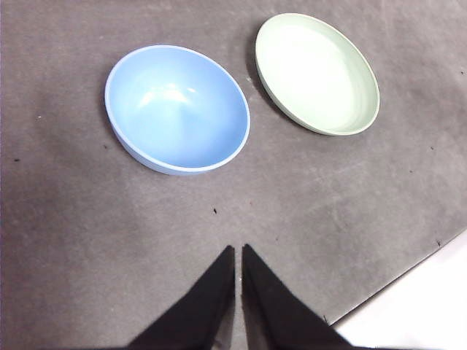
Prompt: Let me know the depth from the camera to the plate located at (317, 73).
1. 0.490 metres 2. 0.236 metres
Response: 1

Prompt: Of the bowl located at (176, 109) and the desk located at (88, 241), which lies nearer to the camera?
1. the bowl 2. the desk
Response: 2

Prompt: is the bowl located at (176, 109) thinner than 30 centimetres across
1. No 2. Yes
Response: 2

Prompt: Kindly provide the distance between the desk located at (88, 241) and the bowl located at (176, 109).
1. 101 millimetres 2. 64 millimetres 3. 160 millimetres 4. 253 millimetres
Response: 3

